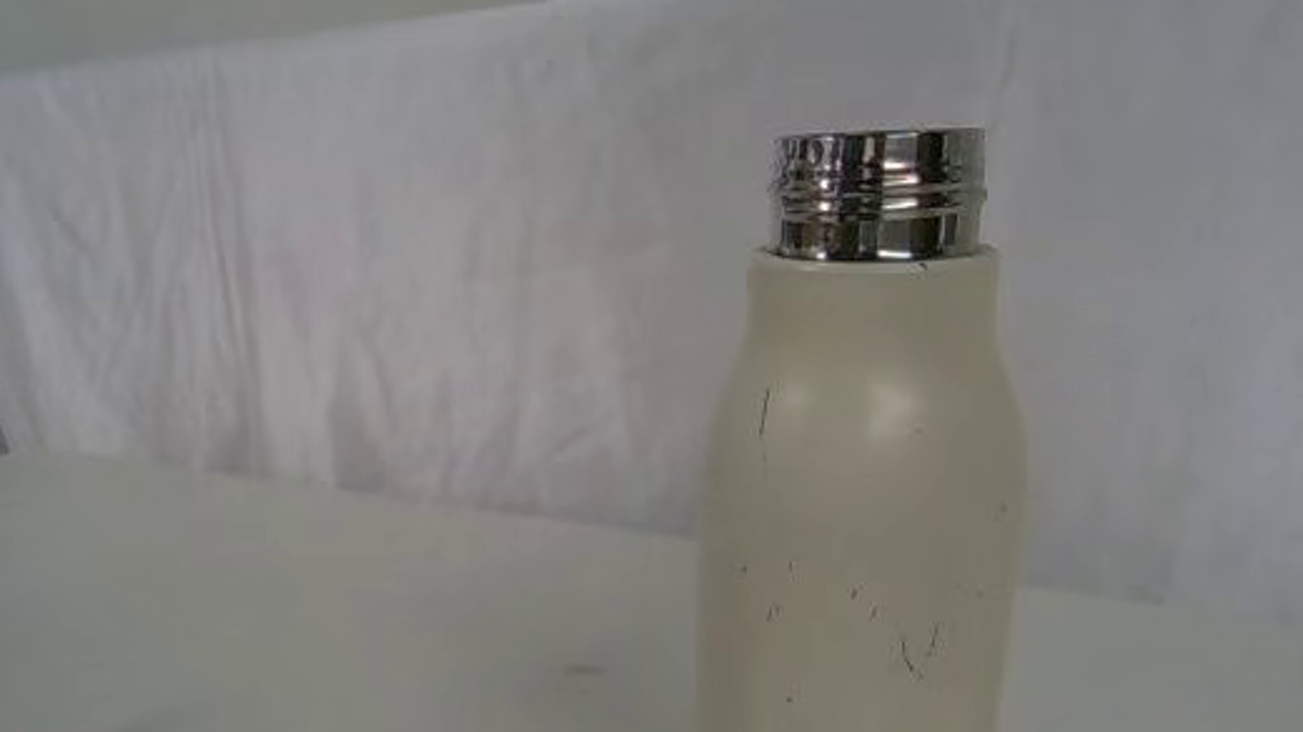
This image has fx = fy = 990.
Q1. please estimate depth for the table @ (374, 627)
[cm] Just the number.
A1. 51.9

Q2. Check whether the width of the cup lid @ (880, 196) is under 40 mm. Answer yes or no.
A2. yes

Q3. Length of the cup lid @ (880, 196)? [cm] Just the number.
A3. 3.4

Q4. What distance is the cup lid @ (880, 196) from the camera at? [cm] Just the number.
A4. 15.8

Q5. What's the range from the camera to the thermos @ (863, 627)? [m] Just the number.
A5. 0.171

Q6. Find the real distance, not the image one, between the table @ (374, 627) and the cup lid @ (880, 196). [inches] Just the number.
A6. 15.9

